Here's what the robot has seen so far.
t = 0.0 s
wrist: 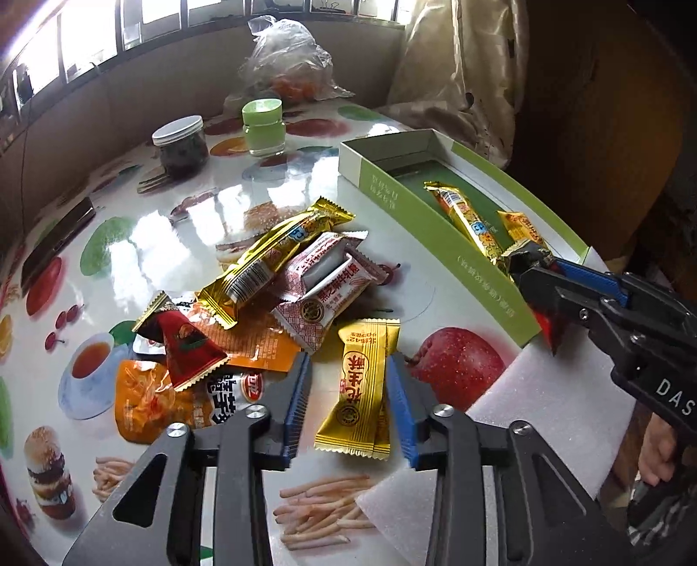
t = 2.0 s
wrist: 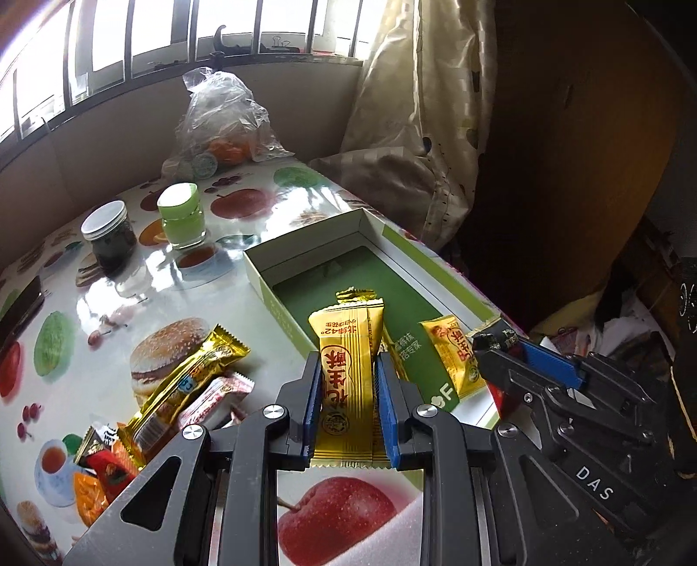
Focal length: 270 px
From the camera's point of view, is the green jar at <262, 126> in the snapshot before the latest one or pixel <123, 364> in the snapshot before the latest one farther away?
green jar at <262, 126> in the snapshot before the latest one
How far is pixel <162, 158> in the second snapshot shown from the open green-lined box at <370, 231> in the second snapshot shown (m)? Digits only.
0.458
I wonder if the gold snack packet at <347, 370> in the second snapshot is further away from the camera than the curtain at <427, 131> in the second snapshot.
No
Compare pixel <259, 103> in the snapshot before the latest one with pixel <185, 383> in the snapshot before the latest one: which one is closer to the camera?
pixel <185, 383> in the snapshot before the latest one
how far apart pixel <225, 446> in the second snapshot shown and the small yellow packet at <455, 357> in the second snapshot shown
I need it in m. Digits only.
0.186
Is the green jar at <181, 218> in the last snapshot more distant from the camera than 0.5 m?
No
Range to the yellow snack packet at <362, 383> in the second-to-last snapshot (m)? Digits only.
0.126
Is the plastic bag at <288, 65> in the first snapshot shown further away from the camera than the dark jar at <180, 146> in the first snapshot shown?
Yes
